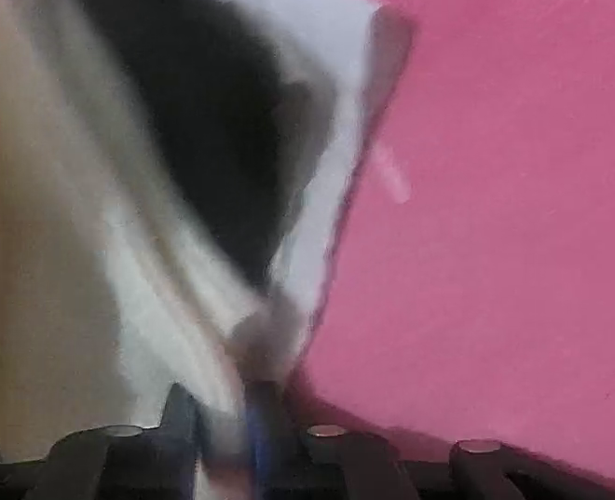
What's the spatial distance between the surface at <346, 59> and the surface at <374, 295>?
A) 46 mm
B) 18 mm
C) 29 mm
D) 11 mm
A) 46 mm

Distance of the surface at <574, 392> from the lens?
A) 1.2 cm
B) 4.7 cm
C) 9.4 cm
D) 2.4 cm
C) 9.4 cm

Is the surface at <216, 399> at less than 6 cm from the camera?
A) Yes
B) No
B) No

